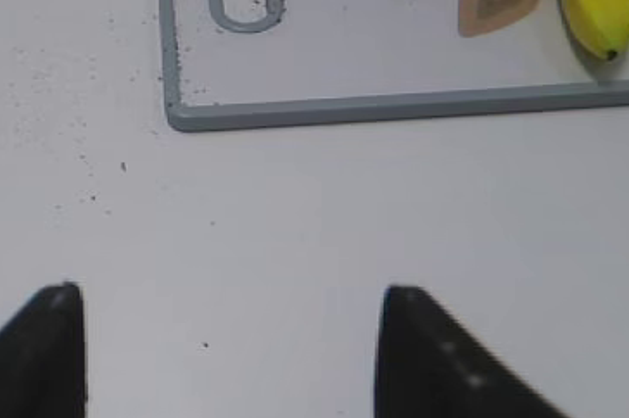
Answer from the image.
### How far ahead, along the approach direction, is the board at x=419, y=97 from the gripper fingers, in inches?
Roughly 11.8 in.

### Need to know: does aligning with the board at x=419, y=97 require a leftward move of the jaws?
No.

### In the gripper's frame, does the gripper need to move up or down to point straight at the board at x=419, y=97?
Down.

